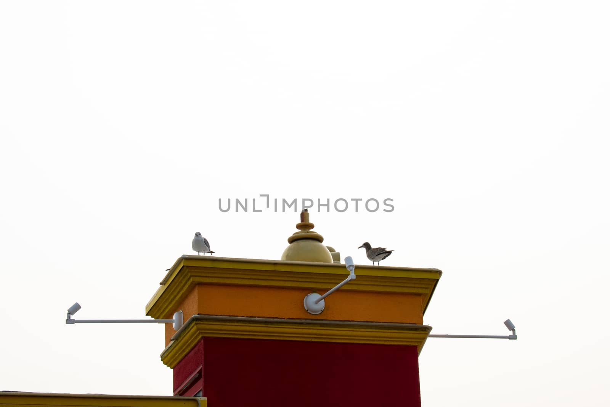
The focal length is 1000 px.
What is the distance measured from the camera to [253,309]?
12.1 meters

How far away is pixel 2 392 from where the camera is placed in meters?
10.4

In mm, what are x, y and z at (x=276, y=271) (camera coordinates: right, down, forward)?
(-339, 827, 12156)

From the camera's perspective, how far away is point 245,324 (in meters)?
11.9

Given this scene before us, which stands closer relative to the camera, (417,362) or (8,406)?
(8,406)

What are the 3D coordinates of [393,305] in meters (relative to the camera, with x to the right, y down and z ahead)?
(1.12, 1.29, 12.68)

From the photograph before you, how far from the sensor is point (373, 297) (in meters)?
12.6

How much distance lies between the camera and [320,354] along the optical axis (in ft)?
39.9

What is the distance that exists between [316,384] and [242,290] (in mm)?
1426

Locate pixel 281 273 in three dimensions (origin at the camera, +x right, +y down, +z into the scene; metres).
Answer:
(-0.28, 0.85, 12.18)

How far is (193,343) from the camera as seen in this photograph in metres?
12.1

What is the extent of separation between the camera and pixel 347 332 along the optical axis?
1229 centimetres

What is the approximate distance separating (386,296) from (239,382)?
2.23 m

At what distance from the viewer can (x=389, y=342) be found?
1246cm

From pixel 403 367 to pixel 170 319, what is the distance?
304 cm

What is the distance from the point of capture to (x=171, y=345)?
12.7 metres

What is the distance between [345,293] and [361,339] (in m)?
0.60

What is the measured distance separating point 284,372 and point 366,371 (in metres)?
1.04

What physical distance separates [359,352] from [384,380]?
1.49 ft

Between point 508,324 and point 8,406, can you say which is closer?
point 8,406
